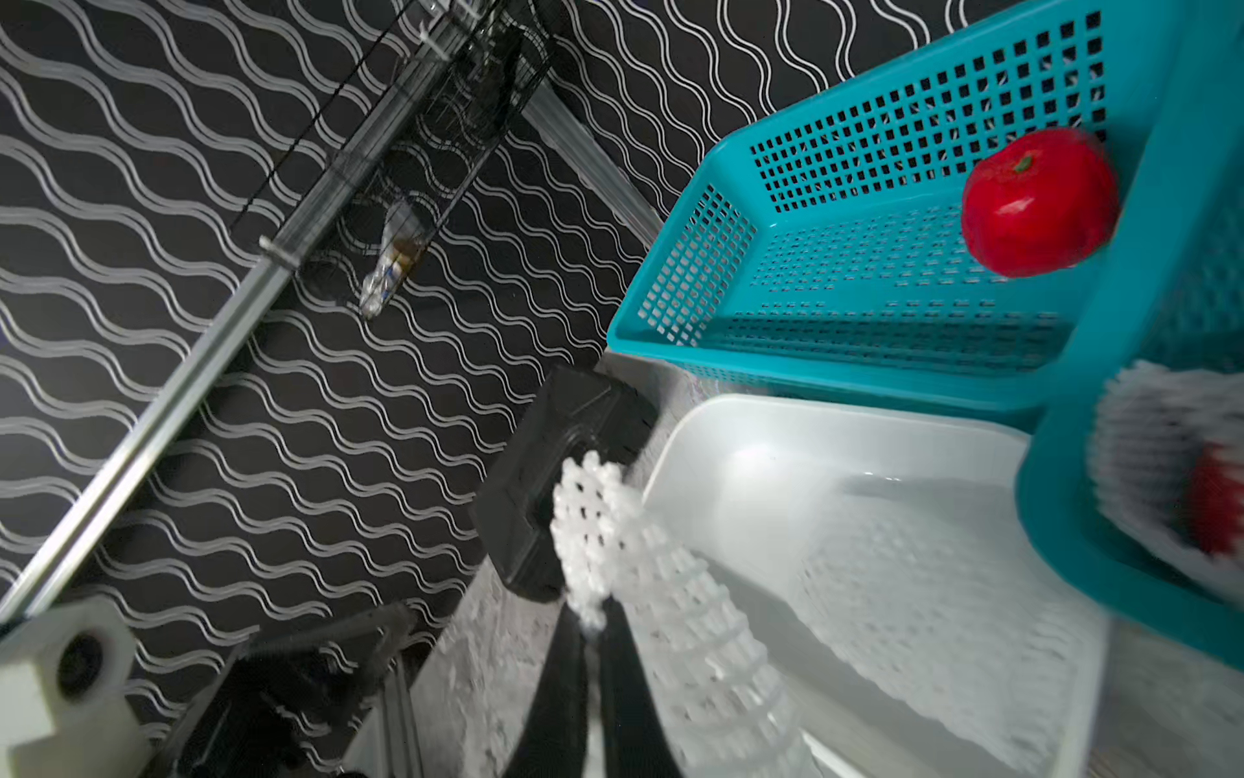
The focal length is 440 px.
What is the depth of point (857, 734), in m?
0.24
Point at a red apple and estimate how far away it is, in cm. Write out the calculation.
Position in the image: (1043, 190)
Endpoints: (1020, 137), (1056, 269)
Size in pixels = √((1056 − 1020)² + (269 − 137)²) = 137 px
Real size ≈ 7.8 cm
Distance from the camera = focal length × real size / size in pixels = 440 × 7.8 / 137 = 25.1 cm
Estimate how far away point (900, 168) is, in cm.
38.1
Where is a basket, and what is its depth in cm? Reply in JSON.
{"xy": [810, 284], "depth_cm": 42.7}
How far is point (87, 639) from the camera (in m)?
0.16
